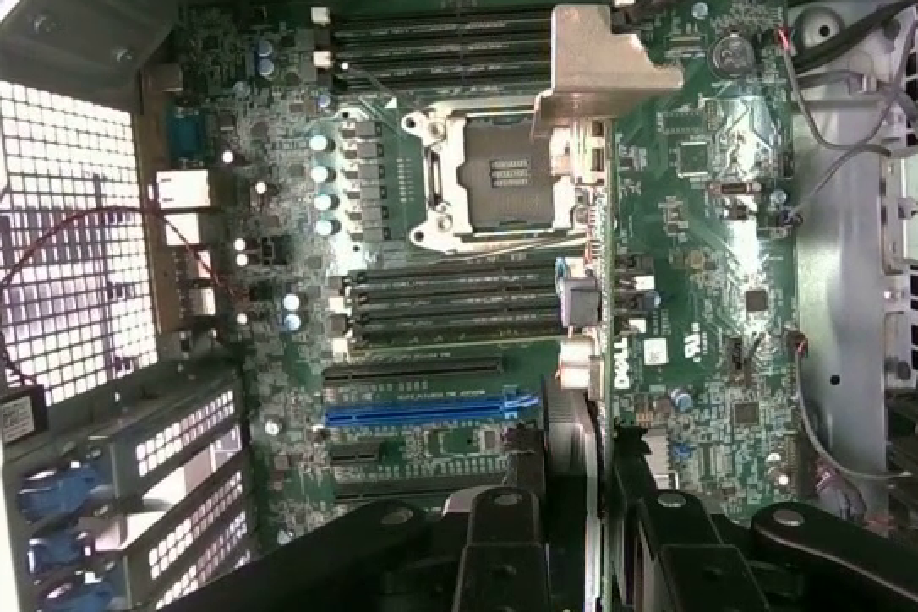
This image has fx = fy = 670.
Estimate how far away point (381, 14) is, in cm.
32.1
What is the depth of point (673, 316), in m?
0.34
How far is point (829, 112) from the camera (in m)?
0.34
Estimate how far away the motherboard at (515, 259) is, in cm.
32.9
